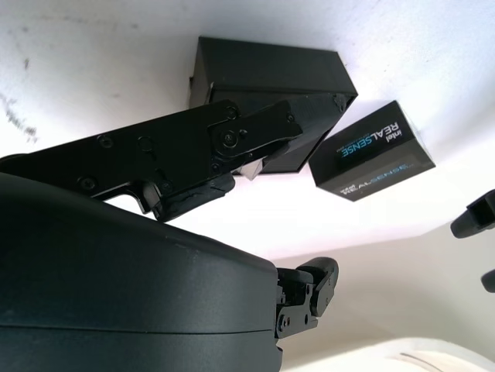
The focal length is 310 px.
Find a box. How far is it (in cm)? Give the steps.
Pixel: (377, 153)
Opposite edges: (318, 187), (414, 134)
Size in pixels = sqrt((414 - 318)^2 + (187 - 134)^2) = 110 px
Physical size ≈ 9.0 cm
Depth = focal length * physical size / size in pixels = 310 * 9.0 / 110 = 25.4 cm
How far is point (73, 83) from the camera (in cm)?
16.4
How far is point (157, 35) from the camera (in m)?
0.152
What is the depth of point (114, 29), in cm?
14.5
